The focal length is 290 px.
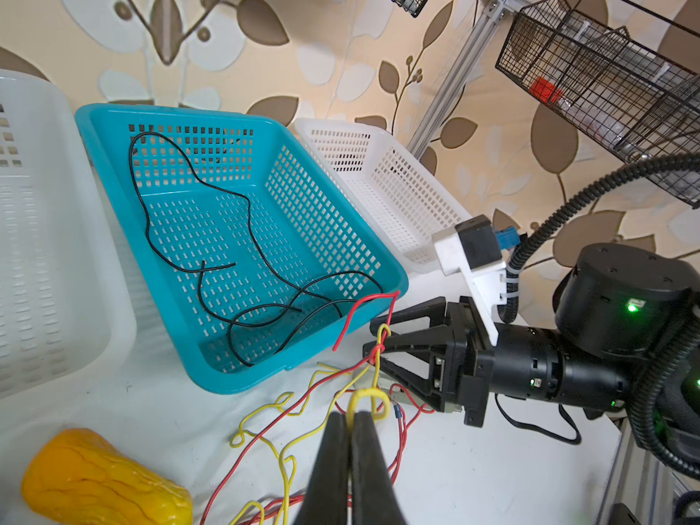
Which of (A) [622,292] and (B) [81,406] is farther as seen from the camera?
(B) [81,406]

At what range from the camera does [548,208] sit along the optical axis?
62.1 cm

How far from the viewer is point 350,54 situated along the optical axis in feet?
1.745

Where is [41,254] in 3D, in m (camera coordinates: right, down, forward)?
(-0.317, -0.008, 0.302)

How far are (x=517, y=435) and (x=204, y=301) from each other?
467 mm

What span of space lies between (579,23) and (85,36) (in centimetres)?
74.3

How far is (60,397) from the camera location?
170mm

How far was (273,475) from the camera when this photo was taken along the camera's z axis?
0.907ft

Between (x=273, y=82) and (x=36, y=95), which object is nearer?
(x=36, y=95)

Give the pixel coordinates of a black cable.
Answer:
(251, 222)

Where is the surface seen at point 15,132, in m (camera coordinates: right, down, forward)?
(-0.365, -0.132, 0.320)

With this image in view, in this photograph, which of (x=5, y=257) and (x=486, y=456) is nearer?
(x=5, y=257)

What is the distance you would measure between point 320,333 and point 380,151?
50.2 centimetres

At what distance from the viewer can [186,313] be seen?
330 millimetres

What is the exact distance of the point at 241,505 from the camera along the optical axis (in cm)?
25.3

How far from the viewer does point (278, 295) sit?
39.8 centimetres

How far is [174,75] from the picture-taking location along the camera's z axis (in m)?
0.414

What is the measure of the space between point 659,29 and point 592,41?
0.081m
